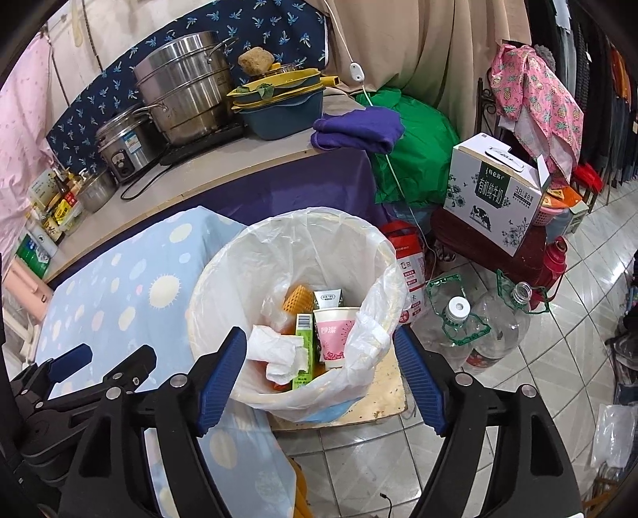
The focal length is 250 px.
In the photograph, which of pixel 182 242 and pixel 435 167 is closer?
pixel 182 242

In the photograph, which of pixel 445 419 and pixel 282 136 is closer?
pixel 445 419

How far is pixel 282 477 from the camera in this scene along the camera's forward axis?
0.813 ft

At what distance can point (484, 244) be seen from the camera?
0.593 metres

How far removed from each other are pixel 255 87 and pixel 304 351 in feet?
2.184

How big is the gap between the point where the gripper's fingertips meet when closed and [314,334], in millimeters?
270

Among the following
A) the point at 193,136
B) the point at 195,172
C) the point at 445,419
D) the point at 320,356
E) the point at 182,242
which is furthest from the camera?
the point at 193,136

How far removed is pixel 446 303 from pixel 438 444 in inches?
21.47

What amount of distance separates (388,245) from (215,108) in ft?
2.041

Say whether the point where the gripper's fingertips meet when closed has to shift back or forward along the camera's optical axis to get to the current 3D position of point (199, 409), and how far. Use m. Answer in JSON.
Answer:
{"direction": "back", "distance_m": 0.068}

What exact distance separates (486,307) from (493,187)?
0.362m

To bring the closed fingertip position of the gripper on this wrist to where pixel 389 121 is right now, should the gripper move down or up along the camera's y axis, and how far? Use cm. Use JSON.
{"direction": "up", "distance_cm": 34.2}

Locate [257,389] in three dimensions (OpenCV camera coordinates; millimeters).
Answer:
(-84, 163, 294)

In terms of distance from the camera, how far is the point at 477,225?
1.956ft

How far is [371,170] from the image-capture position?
620 millimetres

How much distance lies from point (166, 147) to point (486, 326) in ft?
3.848

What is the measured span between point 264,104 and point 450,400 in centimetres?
55.4

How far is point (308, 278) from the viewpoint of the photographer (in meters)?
0.416

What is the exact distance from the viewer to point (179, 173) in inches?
21.36

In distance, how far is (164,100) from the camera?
1.431 feet

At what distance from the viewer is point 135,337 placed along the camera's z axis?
0.287 metres

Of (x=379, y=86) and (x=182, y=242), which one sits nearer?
(x=182, y=242)

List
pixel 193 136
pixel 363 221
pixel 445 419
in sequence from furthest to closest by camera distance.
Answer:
pixel 193 136
pixel 363 221
pixel 445 419

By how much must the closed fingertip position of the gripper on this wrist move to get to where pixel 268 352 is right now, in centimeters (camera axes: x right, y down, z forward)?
(-7.3, 8.0, 19.2)

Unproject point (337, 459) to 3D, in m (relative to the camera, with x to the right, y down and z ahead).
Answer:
(0.063, 0.696, 0.699)

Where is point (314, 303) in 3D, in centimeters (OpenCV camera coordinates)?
(-1.1, 5.8, 40.2)

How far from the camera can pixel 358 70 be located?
1.581 feet
